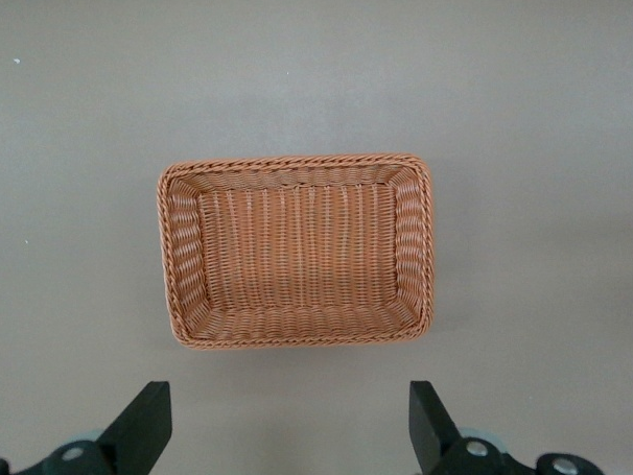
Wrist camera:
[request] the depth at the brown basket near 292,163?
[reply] ~19.7 in
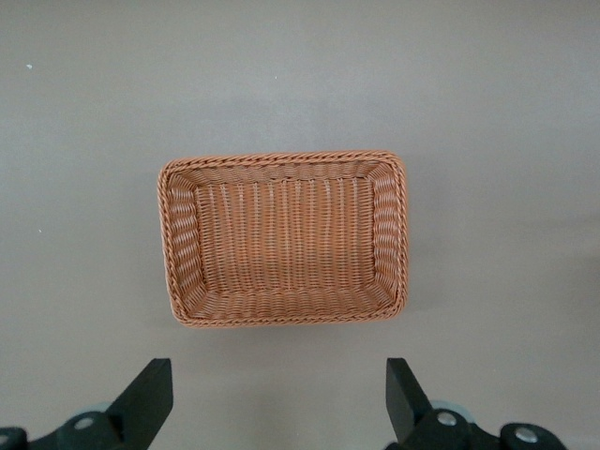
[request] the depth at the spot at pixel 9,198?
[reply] ~21.9 in
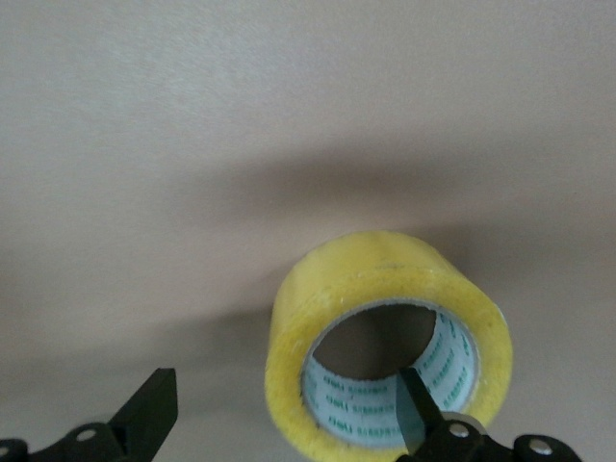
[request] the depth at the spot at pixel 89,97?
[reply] ~6.4 in
